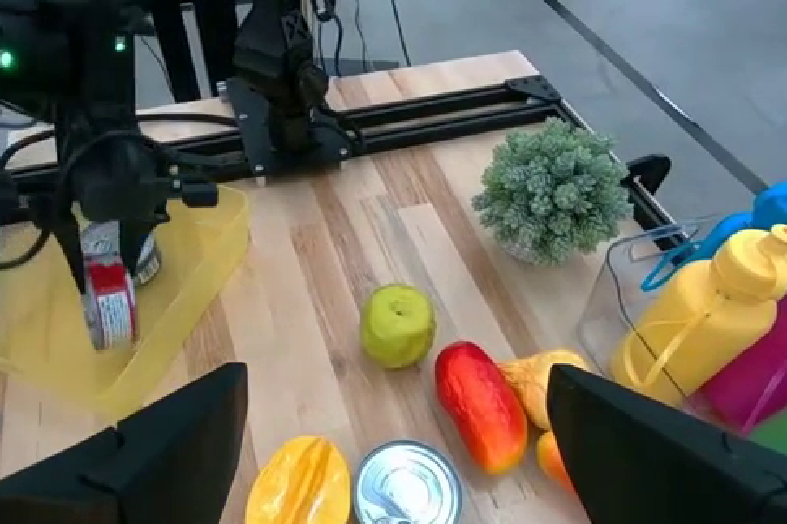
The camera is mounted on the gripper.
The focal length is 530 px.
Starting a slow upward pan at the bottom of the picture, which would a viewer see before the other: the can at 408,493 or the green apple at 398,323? The can.
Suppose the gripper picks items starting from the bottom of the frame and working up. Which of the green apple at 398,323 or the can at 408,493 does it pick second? The green apple.
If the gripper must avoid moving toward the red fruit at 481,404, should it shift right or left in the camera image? Left.
